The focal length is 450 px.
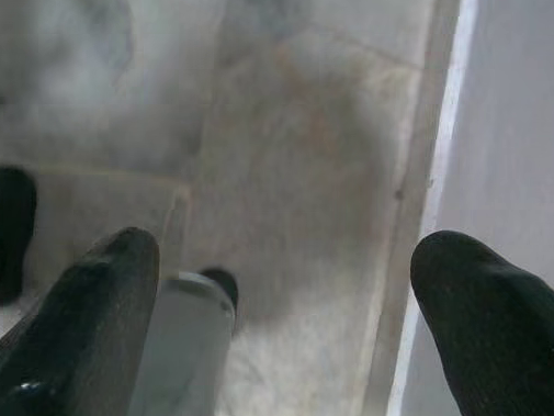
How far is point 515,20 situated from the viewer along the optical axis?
461 millimetres

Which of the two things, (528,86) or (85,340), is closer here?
(85,340)

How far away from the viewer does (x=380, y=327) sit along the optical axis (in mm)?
618

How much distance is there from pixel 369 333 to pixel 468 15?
0.42 meters

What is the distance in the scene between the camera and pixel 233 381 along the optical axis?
2.070 ft

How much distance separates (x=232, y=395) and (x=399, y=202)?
0.36m

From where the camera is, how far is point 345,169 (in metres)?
0.66

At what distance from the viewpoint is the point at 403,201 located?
0.61 meters

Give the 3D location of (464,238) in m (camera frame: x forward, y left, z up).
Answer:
(0.093, -0.038, -0.006)

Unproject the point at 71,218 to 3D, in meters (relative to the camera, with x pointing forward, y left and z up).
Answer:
(0.606, 0.288, -0.015)

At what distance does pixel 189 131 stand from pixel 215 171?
68mm

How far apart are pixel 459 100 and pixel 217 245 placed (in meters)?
0.36

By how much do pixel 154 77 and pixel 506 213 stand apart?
0.47m

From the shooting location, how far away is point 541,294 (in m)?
0.07

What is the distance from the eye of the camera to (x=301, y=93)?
0.65 metres

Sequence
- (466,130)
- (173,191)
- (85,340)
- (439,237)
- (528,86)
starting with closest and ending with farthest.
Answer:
(85,340) < (439,237) < (528,86) < (466,130) < (173,191)

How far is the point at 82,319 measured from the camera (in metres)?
0.06

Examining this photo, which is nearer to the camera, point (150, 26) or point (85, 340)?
point (85, 340)

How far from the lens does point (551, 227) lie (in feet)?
1.22

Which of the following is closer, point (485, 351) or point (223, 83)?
point (485, 351)

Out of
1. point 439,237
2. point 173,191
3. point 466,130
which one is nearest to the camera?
point 439,237

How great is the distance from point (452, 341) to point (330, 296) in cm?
57.9

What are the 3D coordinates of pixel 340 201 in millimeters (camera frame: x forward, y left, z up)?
(655, -92, 9)
